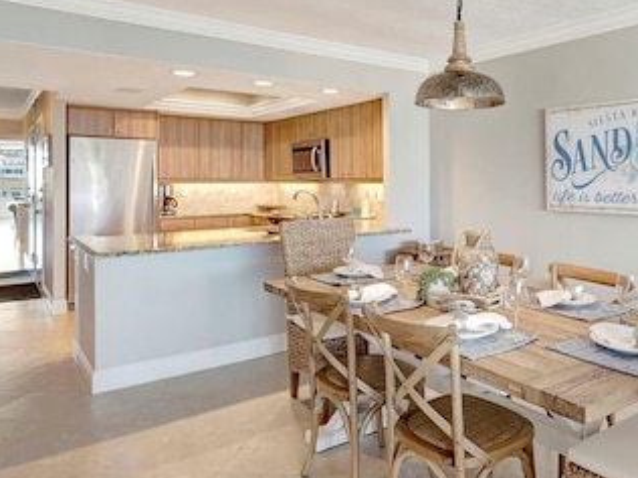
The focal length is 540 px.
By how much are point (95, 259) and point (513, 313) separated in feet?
9.17

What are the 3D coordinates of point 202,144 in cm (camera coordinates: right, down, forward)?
(-137, -122, 726)

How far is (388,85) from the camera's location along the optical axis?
15.3 ft

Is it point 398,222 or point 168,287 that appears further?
point 398,222

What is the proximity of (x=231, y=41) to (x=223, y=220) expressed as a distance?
385cm

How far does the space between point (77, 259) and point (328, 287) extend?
245cm

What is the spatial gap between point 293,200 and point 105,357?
3.87m

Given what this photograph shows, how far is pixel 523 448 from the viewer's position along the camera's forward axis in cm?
193

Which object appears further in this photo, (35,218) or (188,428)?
(35,218)

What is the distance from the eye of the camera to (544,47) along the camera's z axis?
3690 millimetres

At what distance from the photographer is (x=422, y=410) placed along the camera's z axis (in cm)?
189

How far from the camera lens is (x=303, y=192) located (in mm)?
6670

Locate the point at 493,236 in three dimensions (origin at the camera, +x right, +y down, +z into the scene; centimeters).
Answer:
(145, -1, 432)

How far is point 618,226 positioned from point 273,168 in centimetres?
490

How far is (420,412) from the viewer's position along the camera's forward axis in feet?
6.88

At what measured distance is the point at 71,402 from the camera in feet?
12.6

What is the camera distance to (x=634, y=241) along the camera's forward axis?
3203 millimetres

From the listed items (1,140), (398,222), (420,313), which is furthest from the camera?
(1,140)

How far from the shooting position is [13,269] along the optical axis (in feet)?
30.2

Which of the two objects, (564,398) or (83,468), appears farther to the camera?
(83,468)

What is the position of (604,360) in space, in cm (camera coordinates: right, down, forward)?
(94, 40, 168)

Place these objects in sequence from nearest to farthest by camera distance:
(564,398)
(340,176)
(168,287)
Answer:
(564,398) → (168,287) → (340,176)

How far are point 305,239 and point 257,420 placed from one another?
3.52ft
